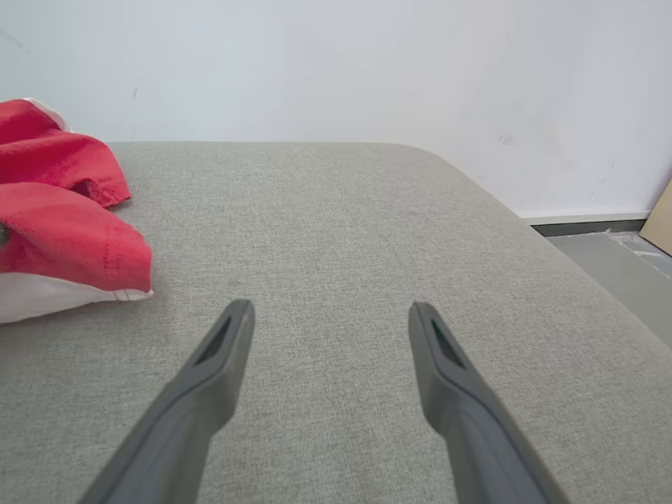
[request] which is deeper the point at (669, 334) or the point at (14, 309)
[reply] the point at (669, 334)
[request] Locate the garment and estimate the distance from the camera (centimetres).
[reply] (32, 208), 18.8 cm
